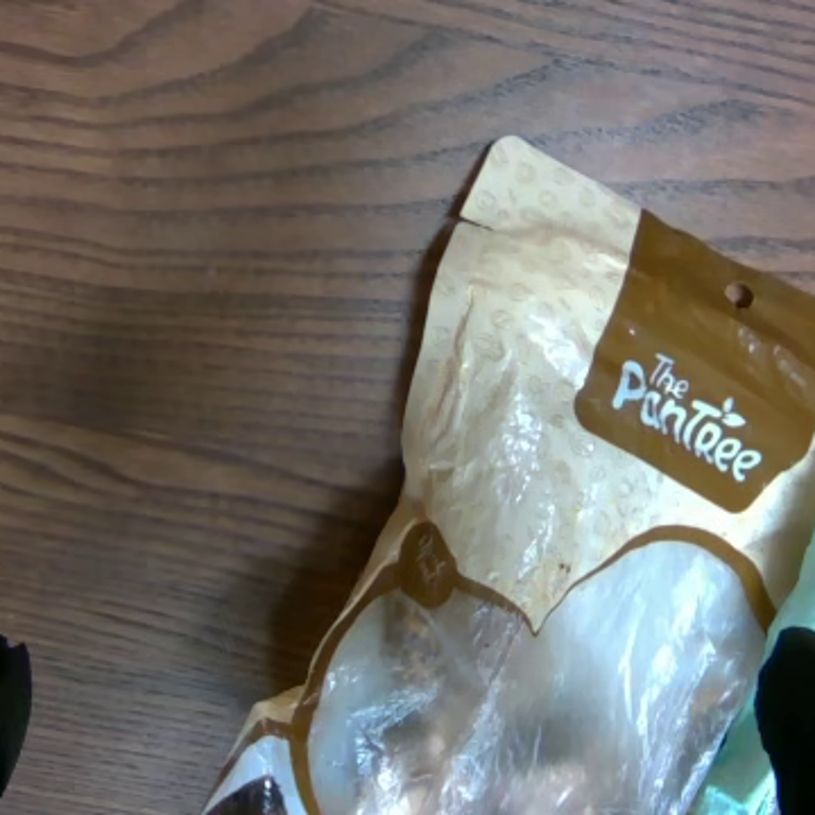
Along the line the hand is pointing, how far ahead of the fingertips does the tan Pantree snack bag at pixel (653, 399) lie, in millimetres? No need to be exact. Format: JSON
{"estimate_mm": 94}

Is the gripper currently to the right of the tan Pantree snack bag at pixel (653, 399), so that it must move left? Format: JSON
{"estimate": false}

